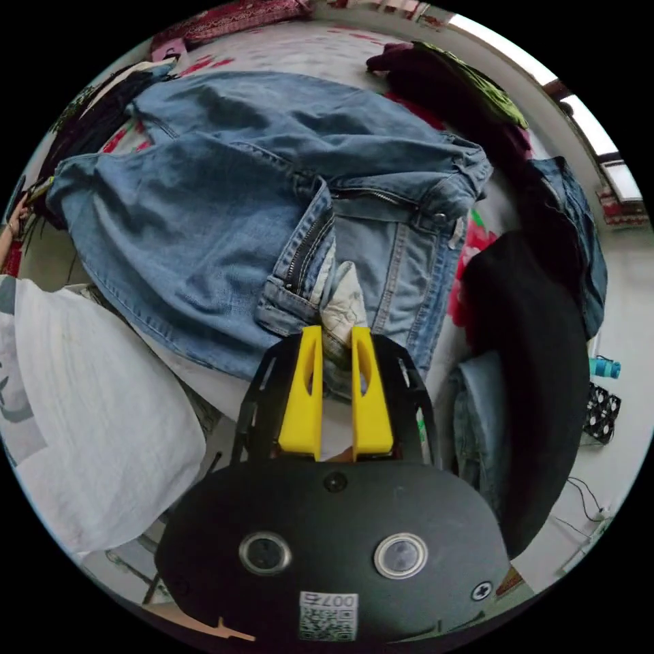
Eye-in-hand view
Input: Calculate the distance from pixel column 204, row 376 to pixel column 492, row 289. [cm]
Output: It's about 33.4cm.
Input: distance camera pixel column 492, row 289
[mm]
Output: 169mm.
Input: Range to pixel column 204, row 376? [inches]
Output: 6.9in from the camera.
